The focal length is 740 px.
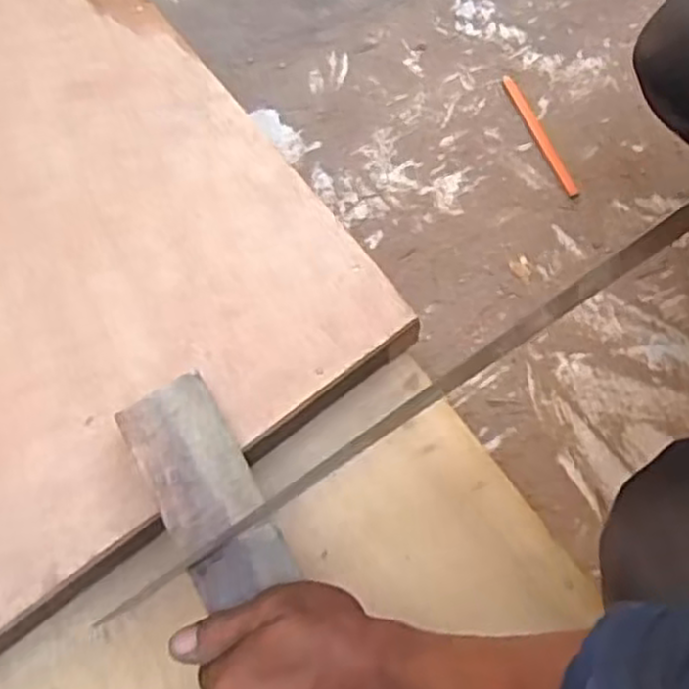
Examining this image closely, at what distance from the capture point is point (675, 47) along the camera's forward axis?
51.4 cm

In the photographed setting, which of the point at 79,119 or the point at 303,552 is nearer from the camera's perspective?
the point at 303,552

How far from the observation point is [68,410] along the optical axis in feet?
1.731

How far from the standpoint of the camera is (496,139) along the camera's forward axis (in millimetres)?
720

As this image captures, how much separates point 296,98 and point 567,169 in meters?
0.290

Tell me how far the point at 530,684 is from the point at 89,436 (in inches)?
12.17

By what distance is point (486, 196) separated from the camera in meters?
0.700

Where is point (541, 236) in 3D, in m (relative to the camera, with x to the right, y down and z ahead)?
(0.189, -0.105, 0.686)

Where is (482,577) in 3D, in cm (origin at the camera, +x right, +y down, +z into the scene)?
(9.6, 15.1, 54.0)

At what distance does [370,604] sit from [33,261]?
13.38 inches

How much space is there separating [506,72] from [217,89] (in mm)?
321

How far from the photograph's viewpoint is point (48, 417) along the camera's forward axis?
20.72 inches

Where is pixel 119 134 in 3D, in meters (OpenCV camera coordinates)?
(-0.186, -0.177, 0.609)

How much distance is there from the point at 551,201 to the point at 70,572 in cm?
49.5

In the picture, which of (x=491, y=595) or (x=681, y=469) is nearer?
(x=681, y=469)

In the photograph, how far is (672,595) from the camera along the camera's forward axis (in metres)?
0.382

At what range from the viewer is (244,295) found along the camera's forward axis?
55.4 centimetres

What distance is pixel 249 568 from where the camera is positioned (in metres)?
0.468

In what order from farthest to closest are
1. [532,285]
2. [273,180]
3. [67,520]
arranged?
1. [532,285]
2. [273,180]
3. [67,520]

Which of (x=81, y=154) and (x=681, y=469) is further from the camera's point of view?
(x=81, y=154)

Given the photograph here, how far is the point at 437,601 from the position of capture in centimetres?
53.7

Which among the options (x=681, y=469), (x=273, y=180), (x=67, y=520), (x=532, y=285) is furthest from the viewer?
(x=532, y=285)

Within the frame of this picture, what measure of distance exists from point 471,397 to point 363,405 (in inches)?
4.28
